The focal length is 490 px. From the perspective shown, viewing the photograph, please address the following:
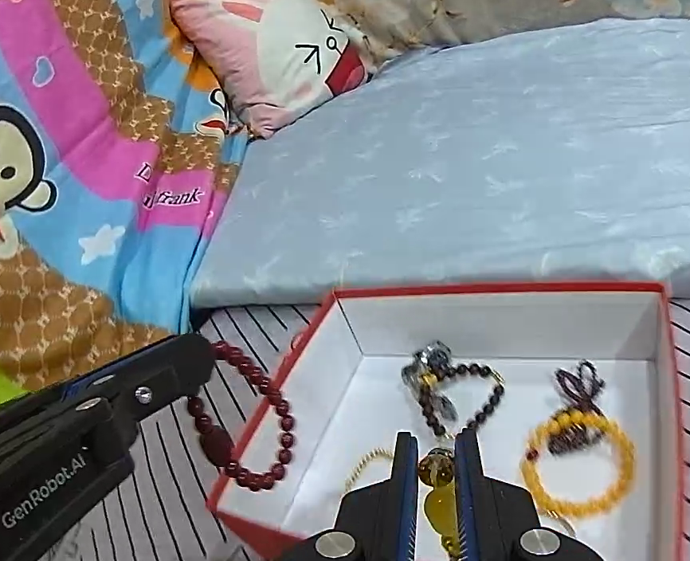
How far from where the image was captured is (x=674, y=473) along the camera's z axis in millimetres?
162

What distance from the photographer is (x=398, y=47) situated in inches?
41.80

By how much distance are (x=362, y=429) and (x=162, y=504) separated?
6.63 inches

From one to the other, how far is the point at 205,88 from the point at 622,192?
0.754 meters

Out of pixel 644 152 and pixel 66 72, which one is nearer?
pixel 644 152

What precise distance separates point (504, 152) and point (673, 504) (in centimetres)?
43.8

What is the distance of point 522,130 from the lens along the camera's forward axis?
1.832 ft

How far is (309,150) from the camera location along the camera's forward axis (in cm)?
73.7

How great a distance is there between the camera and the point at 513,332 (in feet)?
1.020

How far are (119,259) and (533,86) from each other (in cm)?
63.0

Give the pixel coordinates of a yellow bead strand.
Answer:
[439,509]

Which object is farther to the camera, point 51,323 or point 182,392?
point 51,323

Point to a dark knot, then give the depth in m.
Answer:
(569, 437), 0.249 m

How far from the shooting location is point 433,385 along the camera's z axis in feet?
1.042

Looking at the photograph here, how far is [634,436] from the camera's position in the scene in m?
0.239

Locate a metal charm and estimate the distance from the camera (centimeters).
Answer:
(434, 358), 33.2 centimeters

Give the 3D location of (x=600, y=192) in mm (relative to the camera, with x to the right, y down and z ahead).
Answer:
(225, -84, 396)

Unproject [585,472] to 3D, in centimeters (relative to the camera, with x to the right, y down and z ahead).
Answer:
(13.0, 10.6, 23.4)

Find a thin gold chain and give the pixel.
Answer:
(365, 462)

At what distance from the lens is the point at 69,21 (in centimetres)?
58.1
